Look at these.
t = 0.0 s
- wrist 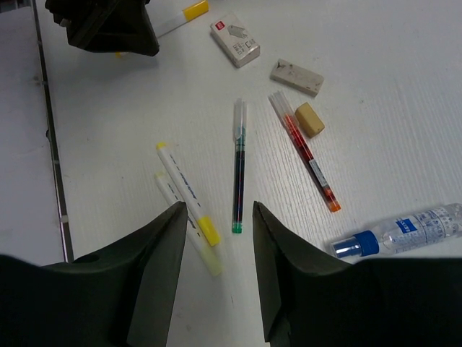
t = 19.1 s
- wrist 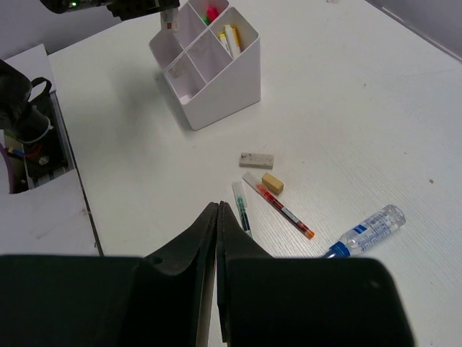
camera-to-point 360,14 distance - 0.607 m
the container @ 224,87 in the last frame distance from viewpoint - 0.457 m
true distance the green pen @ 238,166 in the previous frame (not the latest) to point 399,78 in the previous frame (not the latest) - 0.202 m
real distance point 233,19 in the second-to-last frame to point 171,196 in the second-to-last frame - 0.204 m
